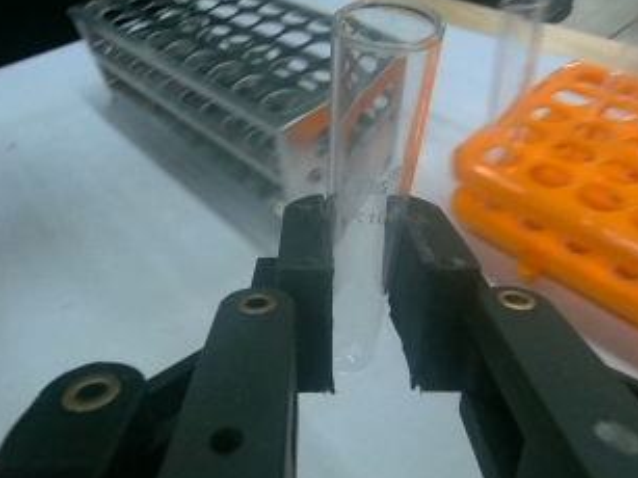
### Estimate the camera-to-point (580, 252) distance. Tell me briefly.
Point (580, 252) lies at roughly 198 millimeters from the camera.

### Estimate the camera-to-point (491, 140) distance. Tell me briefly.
Point (491, 140) lies at roughly 216 millimeters from the camera.

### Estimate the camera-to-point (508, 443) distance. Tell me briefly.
Point (508, 443) lies at roughly 65 millimeters from the camera.

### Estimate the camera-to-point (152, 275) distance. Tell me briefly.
Point (152, 275) lies at roughly 243 millimeters from the camera.

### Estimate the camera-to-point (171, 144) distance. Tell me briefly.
Point (171, 144) lies at roughly 325 millimeters from the camera.

